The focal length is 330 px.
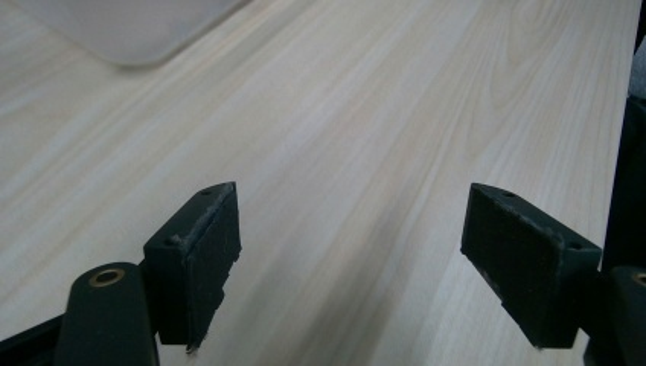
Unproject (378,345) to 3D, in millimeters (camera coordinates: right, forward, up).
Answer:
(20, 120, -59)

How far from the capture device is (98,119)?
0.499ft

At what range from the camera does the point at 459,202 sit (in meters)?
0.153

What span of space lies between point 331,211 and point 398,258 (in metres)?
0.034

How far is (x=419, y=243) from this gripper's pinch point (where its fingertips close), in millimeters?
46

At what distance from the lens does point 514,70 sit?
20.1 cm

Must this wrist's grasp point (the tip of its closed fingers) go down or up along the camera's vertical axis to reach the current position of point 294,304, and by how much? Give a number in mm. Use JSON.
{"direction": "down", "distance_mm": 38}

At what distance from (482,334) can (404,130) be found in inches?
3.84

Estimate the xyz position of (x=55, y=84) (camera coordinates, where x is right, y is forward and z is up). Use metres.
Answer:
(-0.129, 0.158, 0.048)

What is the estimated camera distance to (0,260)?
4.72 inches

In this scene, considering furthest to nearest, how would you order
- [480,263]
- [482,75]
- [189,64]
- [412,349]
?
[482,75] > [189,64] > [412,349] > [480,263]

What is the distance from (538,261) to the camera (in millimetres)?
70

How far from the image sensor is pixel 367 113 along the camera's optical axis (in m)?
0.172

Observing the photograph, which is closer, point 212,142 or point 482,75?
point 212,142

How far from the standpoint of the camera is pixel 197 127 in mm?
156

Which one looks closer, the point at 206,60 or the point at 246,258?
the point at 246,258

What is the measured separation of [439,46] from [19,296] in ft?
0.771

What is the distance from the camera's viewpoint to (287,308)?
0.123 m

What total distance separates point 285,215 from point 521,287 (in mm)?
90

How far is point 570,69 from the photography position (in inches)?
8.21

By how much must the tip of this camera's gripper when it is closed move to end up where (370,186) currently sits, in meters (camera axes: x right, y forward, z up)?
(0.012, 0.038, 0.006)

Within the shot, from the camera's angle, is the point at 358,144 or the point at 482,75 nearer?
the point at 358,144

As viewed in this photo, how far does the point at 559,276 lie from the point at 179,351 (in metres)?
0.101

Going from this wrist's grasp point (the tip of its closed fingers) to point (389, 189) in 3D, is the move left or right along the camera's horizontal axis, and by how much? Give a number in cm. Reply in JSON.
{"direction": "right", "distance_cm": 2.1}

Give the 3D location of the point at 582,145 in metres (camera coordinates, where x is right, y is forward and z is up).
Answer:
(0.141, 0.178, 0.020)

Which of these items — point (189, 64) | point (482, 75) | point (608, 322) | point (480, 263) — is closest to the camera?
point (608, 322)

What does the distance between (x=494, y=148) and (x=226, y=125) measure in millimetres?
136
